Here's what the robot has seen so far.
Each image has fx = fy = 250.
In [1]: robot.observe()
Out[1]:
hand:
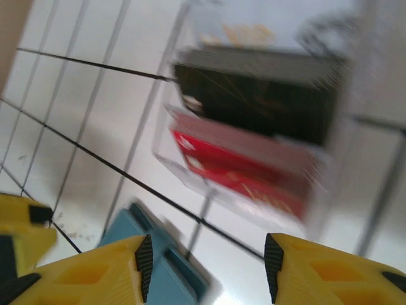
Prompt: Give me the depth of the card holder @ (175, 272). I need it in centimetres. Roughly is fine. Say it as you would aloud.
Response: eighteen centimetres

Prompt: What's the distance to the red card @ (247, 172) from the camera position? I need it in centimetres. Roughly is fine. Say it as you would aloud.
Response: thirteen centimetres

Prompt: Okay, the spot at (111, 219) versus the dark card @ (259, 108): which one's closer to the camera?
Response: the dark card @ (259, 108)

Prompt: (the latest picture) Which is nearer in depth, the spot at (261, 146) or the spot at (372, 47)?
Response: the spot at (261, 146)

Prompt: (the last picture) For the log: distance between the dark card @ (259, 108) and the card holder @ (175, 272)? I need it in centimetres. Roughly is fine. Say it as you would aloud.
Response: thirteen centimetres

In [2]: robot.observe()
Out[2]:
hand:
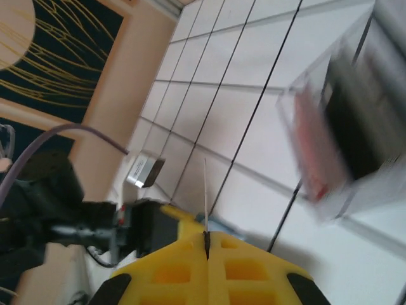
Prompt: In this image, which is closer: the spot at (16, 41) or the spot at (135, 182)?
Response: the spot at (135, 182)

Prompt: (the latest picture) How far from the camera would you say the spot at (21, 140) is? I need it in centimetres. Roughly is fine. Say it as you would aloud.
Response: sixty-one centimetres

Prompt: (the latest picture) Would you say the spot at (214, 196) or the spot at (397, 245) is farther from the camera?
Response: the spot at (214, 196)

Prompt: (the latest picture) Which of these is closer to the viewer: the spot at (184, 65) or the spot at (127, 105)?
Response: the spot at (184, 65)

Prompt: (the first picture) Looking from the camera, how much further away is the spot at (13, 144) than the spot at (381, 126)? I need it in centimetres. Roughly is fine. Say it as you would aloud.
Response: twenty-seven centimetres

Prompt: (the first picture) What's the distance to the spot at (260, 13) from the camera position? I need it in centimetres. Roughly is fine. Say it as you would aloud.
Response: nineteen centimetres

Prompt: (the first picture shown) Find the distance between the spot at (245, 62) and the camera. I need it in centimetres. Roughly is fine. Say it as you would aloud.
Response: twelve centimetres

